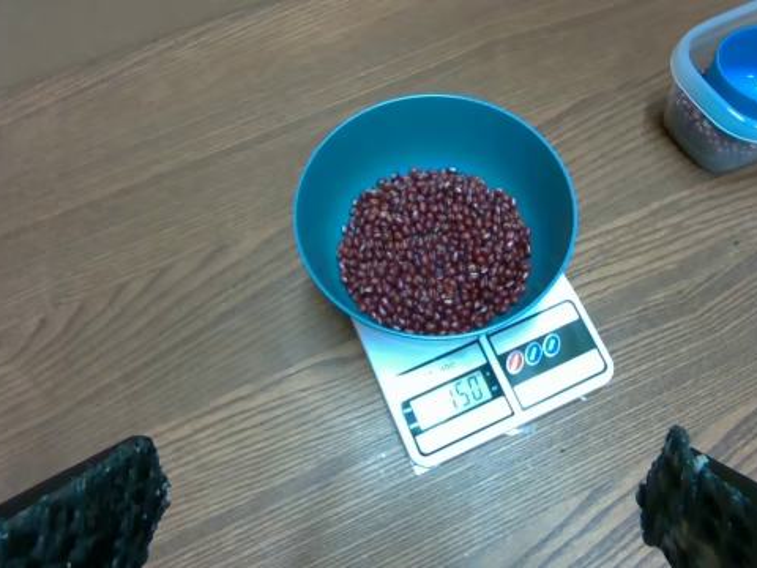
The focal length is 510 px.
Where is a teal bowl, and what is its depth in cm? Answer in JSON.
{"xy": [423, 131], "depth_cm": 35.5}
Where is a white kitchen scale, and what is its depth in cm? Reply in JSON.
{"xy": [469, 387], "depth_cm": 34.5}
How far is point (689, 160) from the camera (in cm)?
43.7
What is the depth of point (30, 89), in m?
0.482
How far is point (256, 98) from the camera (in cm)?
47.2
